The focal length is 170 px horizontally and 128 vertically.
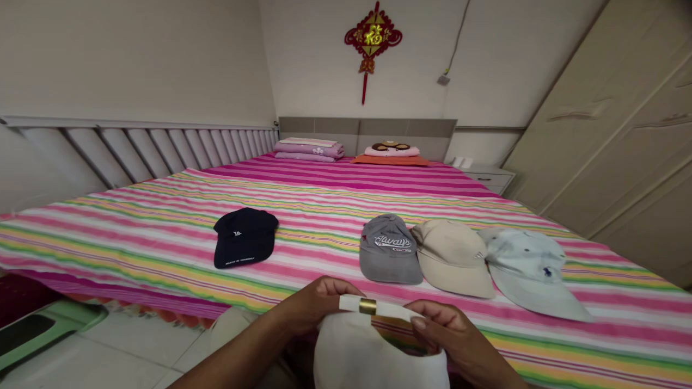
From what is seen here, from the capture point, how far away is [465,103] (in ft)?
5.784

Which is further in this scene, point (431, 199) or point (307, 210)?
point (431, 199)

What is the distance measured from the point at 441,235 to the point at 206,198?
987mm

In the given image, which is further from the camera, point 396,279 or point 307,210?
point 307,210

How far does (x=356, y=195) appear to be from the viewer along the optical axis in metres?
0.902

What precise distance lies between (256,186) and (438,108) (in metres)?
2.038

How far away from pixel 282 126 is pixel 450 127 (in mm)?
1921

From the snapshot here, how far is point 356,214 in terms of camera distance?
2.295ft

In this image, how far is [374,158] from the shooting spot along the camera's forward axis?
1.694 metres

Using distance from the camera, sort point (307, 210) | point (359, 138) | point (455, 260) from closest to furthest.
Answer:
point (455, 260)
point (307, 210)
point (359, 138)

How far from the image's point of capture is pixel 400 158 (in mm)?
1666

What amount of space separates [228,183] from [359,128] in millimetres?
1609

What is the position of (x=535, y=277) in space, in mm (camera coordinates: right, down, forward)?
(424, 246, 401)

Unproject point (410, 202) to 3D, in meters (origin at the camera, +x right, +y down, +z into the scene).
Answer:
(0.310, 0.049, 0.845)

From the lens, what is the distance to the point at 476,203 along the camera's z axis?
2.871 ft

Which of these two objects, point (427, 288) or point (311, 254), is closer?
point (427, 288)

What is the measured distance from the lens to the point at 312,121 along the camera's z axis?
2031mm

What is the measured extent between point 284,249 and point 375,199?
54.0 cm

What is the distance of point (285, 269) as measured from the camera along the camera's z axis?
42.8 centimetres

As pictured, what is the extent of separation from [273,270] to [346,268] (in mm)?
188

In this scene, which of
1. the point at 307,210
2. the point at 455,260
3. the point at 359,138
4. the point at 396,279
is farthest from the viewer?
the point at 359,138

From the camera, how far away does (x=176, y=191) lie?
2.787 feet

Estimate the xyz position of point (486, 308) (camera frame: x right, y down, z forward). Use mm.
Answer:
(292, 317, 367)
